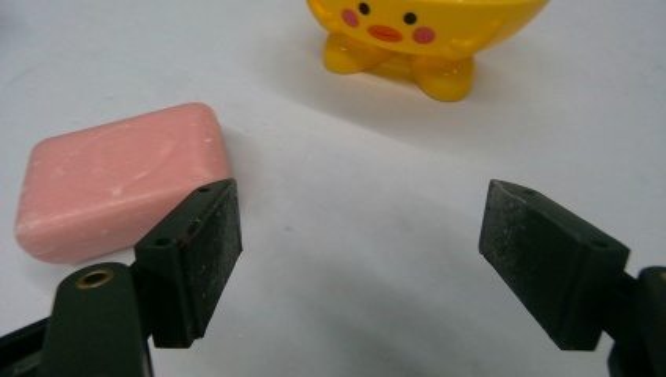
20 centimeters — is the soap bar at pixel (118, 181) closer than that to the camera? -> yep
The bowl at pixel (417, 40) vs the point at (256, 51): is the first one nearer the camera? -> yep
How far away does the point at (140, 258) sit from the point where this was shot (centimetres)? Just the number. -> 6.2
